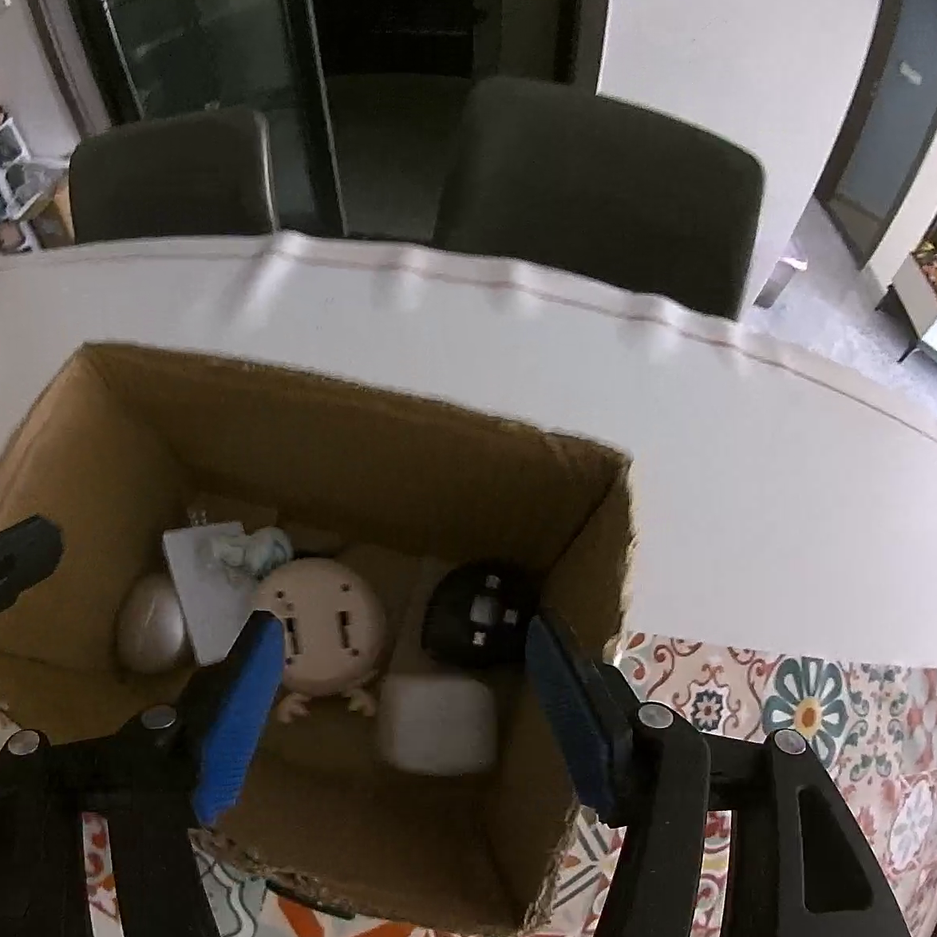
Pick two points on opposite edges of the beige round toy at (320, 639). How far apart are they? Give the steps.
Real size ≈ 7.2 cm
Edges: (314, 557), (325, 696)
Size in the image = sqrt((325 - 314)^2 + (696 - 557)^2) = 139 px
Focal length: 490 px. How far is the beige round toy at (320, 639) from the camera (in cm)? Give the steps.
Distance = focal length * real size / size in the image = 490 * 7.2 / 139 = 25.4 cm
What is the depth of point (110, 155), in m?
0.441
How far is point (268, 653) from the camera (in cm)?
10.4
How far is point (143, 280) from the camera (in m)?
0.434
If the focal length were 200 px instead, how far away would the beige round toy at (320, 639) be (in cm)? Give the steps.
Distance = focal length * real size / size in the image = 200 * 7.2 / 139 = 10.4 cm
